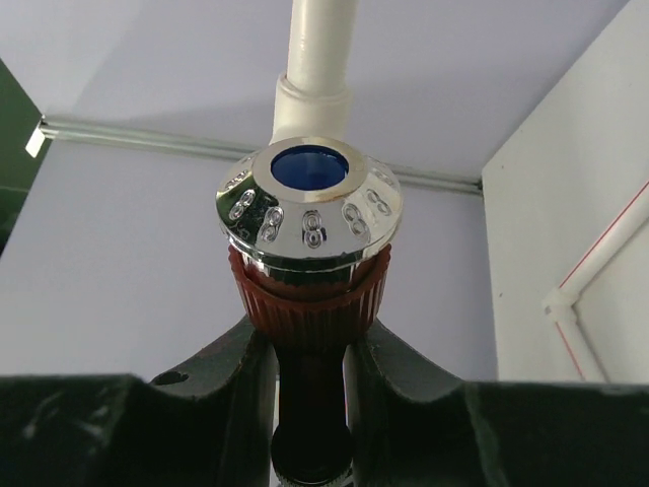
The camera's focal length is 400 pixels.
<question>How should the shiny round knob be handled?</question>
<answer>Grip it firmly and turn it gently</answer>
<question>I'd like the distance from the camera to the spot at (95, 45). Measure in millimetres. No need to be exact.</question>
<answer>651</answer>
<question>Find which of the spot at (484, 92) and the spot at (382, 188) lies farther from the camera.</question>
<answer>spot at (484, 92)</answer>
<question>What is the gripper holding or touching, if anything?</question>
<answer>A valve with a shiny round knob</answer>
<question>i need the depth for the chrome knob at (309, 208)
Measure in millimetres. No need to be exact.</question>
<answer>82</answer>
<question>In three-dimensional space, how far apart are the spot at (208, 291) and the spot at (95, 45) in millimetres? No need to be exact.</question>
<answer>462</answer>
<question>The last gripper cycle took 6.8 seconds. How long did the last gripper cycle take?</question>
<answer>6.8 seconds</answer>
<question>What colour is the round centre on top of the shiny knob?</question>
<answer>Blue</answer>
